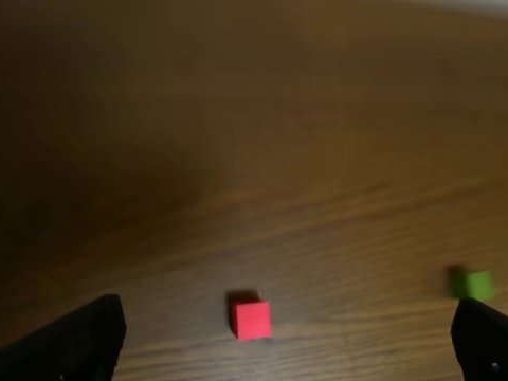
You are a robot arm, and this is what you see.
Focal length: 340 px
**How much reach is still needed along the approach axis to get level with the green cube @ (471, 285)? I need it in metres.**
0.195

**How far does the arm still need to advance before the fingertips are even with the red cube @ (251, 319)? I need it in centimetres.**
12.1

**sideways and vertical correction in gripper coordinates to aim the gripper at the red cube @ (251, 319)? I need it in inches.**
1.3 left, 5.3 down

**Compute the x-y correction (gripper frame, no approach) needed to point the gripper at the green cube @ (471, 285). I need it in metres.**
0.170 right, 0.155 down

